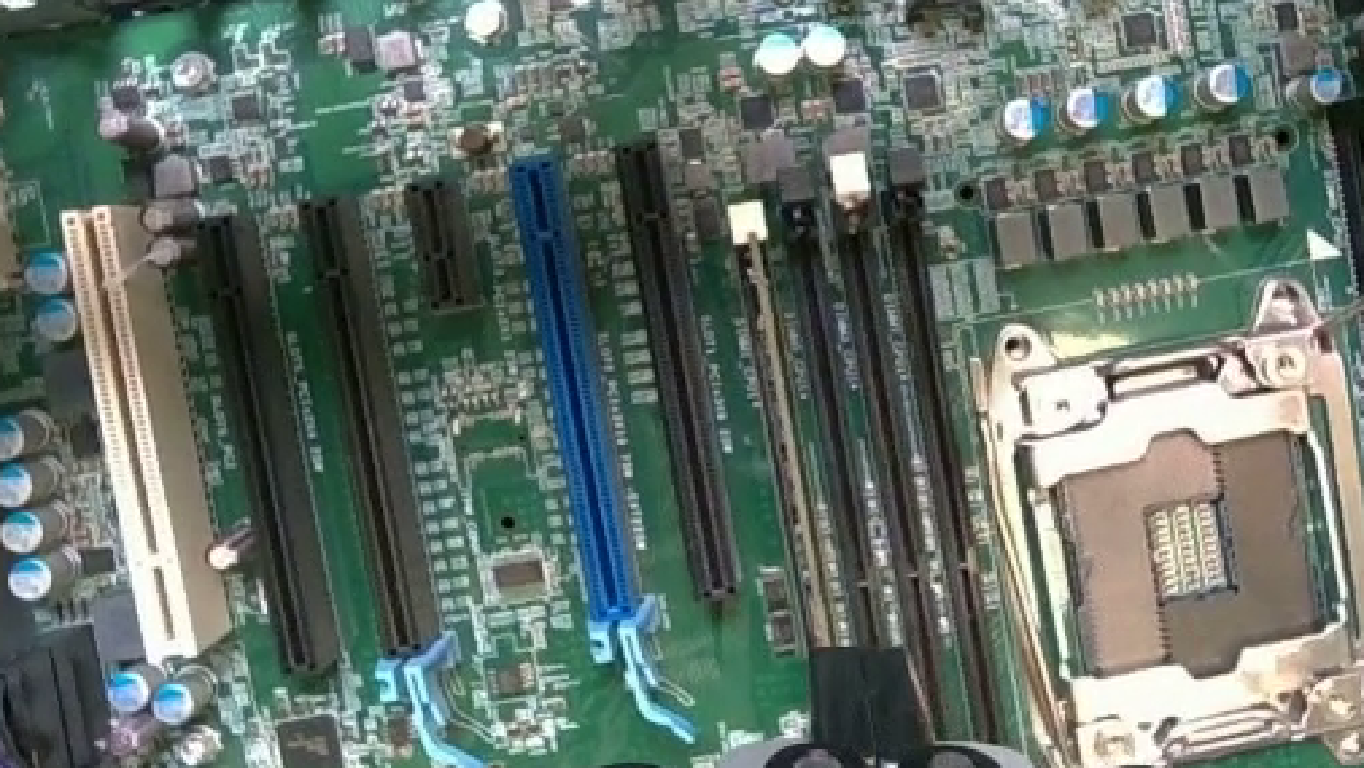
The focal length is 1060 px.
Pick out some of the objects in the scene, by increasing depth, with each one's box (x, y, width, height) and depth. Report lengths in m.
white PCI slot: [62, 207, 170, 456]; 0.195 m
black expansion slot: [194, 216, 148, 460]; 0.200 m
cylindrical capacitor: [24, 251, 46, 45]; 0.201 m
black expansion slot: [299, 197, 140, 461]; 0.202 m
cylindrical capacitor: [8, 547, 76, 57]; 0.202 m
black expansion slot: [404, 178, 79, 135]; 0.203 m
cylindrical capacitor: [151, 666, 65, 62]; 0.204 m
black expansion slot: [615, 140, 124, 461]; 0.205 m
cylindrical capacitor: [1121, 75, 54, 52]; 0.208 m
cylindrical capacitor: [1191, 62, 60, 51]; 0.209 m
black memory slot: [836, 205, 113, 525]; 0.213 m
black memory slot: [890, 186, 113, 555]; 0.213 m
black memory slot: [782, 199, 102, 448]; 0.214 m

